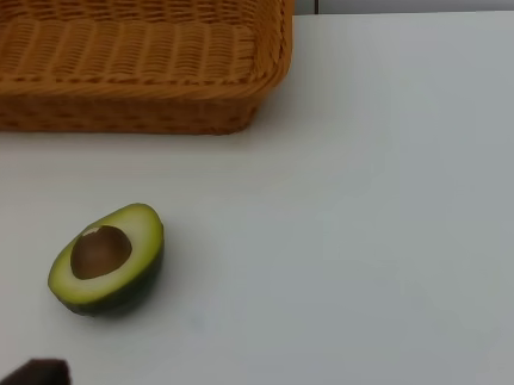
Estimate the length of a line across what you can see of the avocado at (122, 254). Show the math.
Real span ≈ 7.8 cm
Edge pixels: (69, 308), (158, 218)
Apparent span = √((158 − 69)² + (308 − 218)²) = 127 px
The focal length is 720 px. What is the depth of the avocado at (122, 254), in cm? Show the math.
Distance = focal length × real span ÷ apparent span = 720 × 7.8 ÷ 127 = 44.2 cm
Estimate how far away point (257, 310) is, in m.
0.456
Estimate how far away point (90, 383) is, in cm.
41.8
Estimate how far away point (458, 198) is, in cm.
52.8
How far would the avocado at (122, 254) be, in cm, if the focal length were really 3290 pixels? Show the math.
Distance = focal length × real span ÷ apparent span = 3290 × 7.8 ÷ 127 = 202.1 cm
